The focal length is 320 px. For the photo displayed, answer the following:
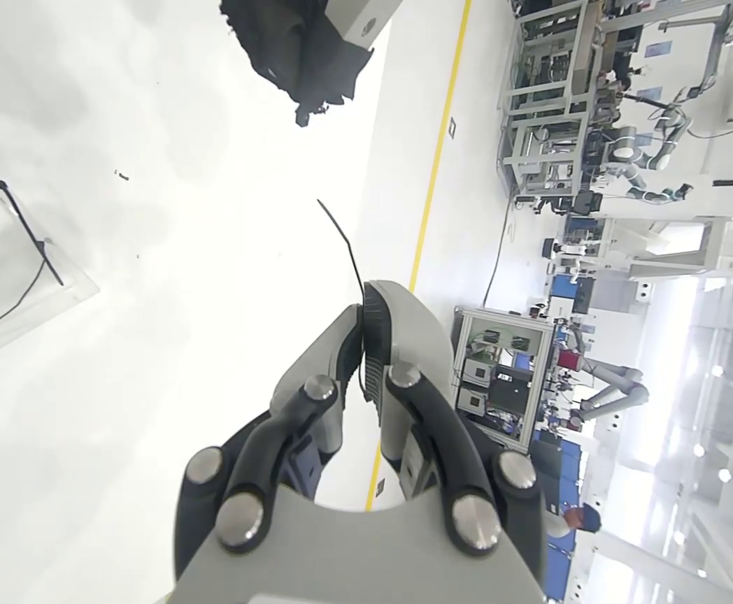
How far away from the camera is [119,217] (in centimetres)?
30.0

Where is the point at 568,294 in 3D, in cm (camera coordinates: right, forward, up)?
(375.5, 581.7, 13.8)

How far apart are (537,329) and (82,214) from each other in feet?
10.734

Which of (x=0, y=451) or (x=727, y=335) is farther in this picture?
(x=727, y=335)

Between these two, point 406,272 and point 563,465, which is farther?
point 563,465

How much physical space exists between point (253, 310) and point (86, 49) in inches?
11.96

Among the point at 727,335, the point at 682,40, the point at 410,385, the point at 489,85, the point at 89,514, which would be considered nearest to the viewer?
the point at 410,385

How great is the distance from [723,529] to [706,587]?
800 mm

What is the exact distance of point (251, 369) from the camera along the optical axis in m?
0.464

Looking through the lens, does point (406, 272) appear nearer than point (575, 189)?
Yes

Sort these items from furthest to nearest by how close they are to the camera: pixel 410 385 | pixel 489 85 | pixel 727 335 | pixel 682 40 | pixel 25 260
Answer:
1. pixel 727 335
2. pixel 682 40
3. pixel 489 85
4. pixel 25 260
5. pixel 410 385

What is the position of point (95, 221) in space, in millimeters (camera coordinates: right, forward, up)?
(-252, 286, 75)

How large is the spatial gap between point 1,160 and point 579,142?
4204 mm

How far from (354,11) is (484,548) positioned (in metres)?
0.136

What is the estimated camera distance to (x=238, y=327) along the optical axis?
432mm

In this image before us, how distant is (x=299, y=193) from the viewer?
18.80 inches

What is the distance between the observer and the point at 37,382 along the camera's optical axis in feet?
0.894

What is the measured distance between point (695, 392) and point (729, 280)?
1692mm

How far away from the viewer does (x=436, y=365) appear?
0.095 meters

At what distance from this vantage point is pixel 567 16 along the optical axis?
123.27 inches

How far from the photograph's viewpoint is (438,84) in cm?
216.5

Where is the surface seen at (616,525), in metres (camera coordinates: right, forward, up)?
(3.874, 4.922, -3.465)

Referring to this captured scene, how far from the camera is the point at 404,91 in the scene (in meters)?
1.856
